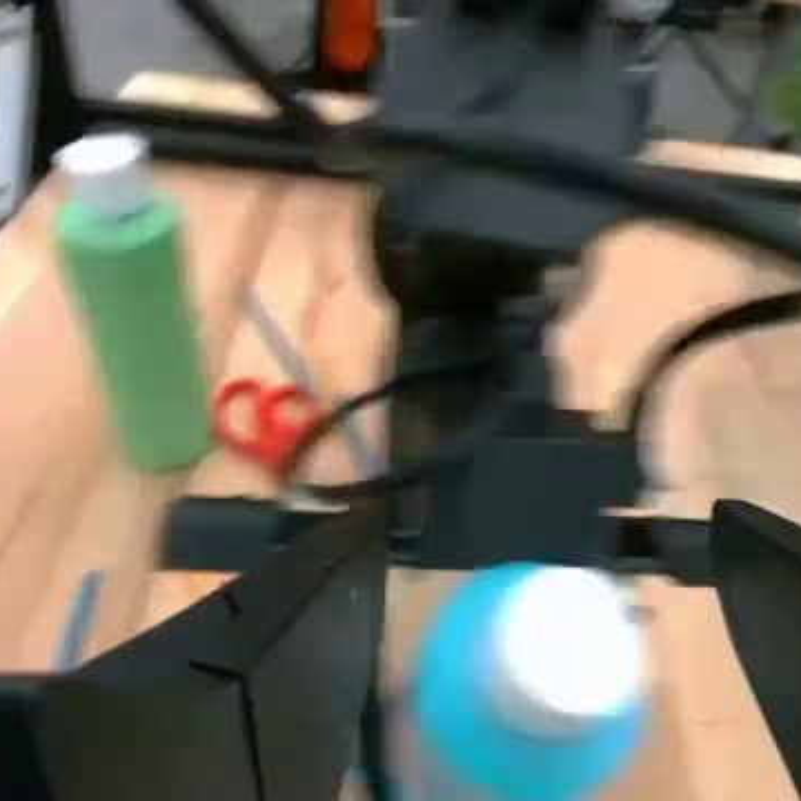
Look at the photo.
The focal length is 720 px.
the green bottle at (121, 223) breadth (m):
0.044
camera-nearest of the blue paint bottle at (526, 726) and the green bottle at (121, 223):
blue paint bottle
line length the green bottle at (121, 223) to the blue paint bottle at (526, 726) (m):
0.256
